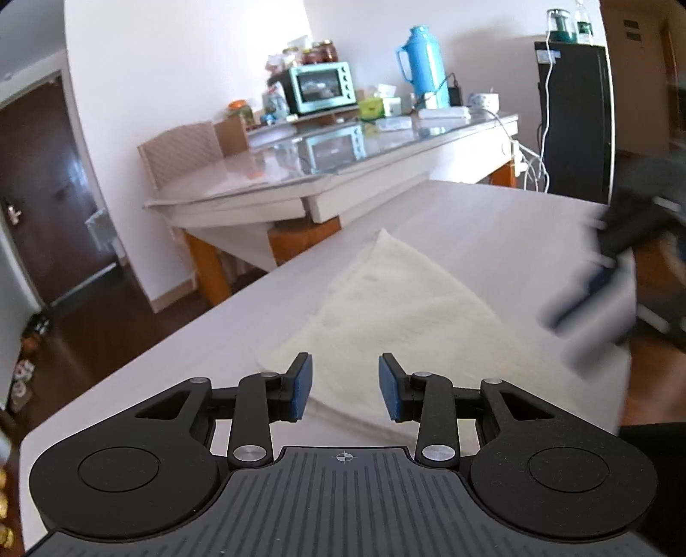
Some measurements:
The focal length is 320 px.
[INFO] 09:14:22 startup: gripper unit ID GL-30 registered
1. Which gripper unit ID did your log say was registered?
The registered gripper unit ID is GL-30.
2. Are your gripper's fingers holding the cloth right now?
No, the fingers are open and empty.
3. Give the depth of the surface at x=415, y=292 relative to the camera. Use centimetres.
29.1
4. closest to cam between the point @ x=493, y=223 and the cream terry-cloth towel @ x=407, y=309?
cream terry-cloth towel
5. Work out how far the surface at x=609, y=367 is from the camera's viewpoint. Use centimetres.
16.6
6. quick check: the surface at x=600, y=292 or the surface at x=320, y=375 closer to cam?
surface at x=600, y=292
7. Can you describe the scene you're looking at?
I'm looking across a pale table with a cloth lying on it, with my gripper's fingers in the foreground. Behind it is another table holding various household items, and there is a dark door on the left. A blurry dark device is partly visible at the right edge.
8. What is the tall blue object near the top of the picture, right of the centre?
A blue jug with a handle
